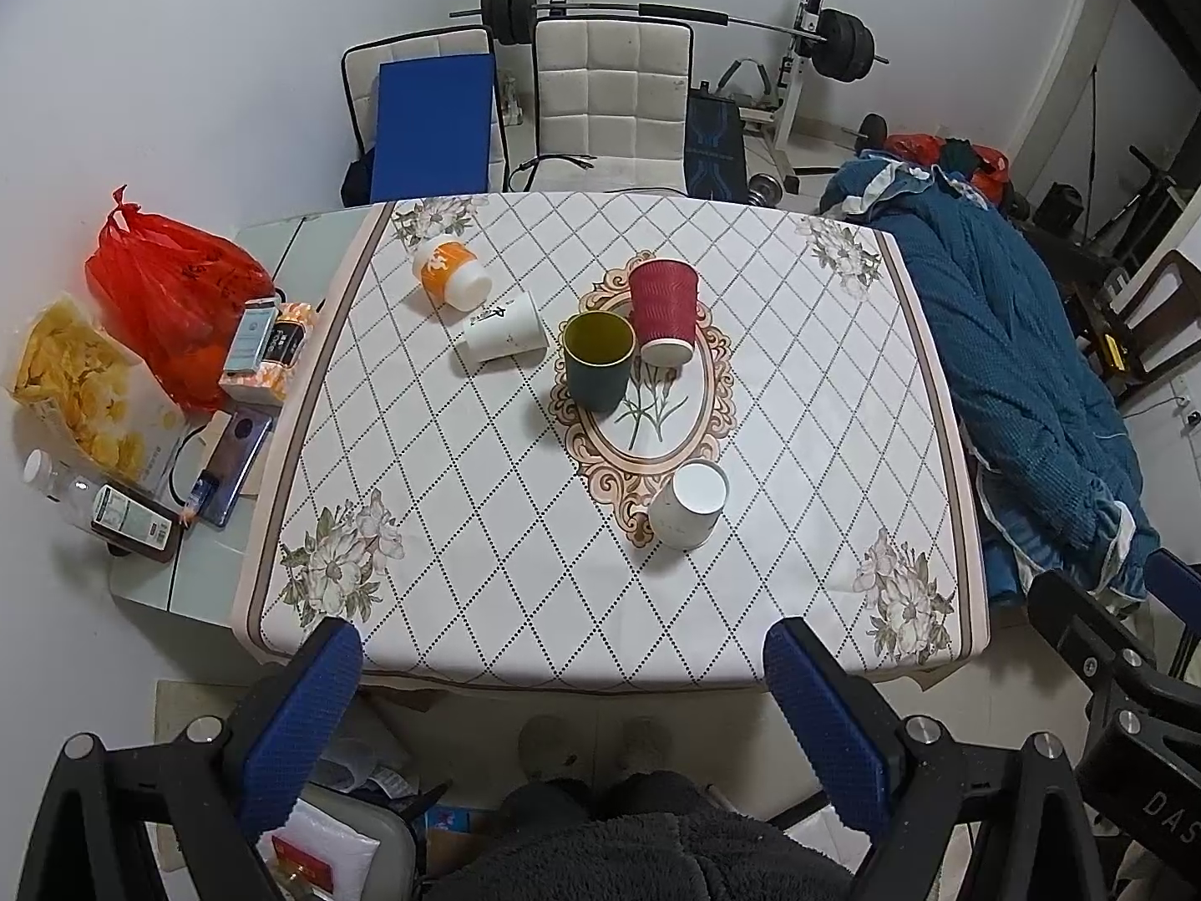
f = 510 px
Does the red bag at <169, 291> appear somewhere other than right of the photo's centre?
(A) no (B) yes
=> (B)
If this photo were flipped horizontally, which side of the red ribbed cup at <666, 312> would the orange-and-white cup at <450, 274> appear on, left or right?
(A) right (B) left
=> (A)
